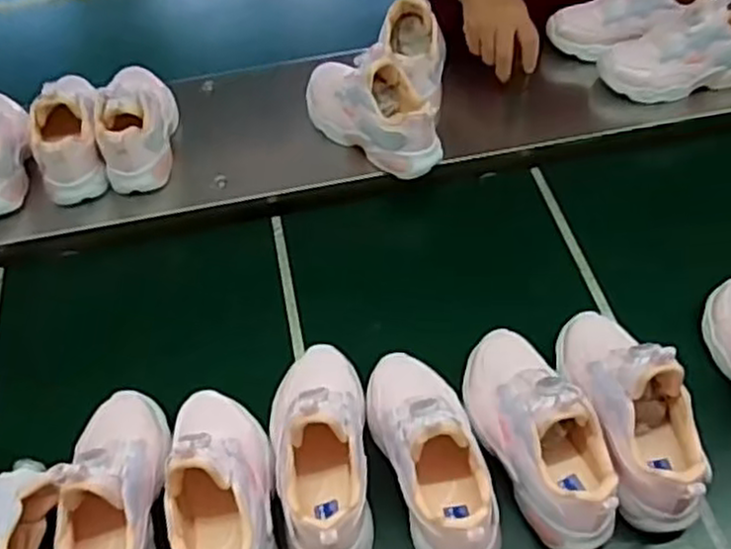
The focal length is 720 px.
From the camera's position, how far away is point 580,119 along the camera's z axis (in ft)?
3.172

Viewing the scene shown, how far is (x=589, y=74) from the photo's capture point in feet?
3.060

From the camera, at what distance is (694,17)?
2.747 feet

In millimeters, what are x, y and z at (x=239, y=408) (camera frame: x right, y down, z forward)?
(-115, 122, 661)

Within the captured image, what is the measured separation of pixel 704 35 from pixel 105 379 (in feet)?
2.565

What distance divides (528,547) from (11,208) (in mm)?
641

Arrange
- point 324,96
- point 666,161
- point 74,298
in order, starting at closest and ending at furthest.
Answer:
point 74,298, point 324,96, point 666,161

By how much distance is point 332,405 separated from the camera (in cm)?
58.1

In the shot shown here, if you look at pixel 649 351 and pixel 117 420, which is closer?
pixel 649 351

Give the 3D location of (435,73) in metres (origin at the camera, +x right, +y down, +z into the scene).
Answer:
(0.083, -0.240, 0.868)

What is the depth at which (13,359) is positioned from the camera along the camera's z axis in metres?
0.747

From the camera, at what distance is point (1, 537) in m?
0.559

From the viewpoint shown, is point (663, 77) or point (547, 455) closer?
point (547, 455)

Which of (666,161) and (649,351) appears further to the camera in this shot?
(666,161)

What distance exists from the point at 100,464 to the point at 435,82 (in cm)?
56.8

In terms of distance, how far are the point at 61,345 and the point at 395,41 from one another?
1.736 feet

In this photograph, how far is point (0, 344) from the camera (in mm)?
754

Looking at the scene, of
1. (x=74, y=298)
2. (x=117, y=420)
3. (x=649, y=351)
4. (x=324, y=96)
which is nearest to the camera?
(x=649, y=351)

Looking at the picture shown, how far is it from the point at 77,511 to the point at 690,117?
0.834 meters

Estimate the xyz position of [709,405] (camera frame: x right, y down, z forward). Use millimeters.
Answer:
(351, 133, 735)

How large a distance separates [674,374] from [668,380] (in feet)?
0.041

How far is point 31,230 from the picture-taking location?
83.9cm

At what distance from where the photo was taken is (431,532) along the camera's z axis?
0.551m
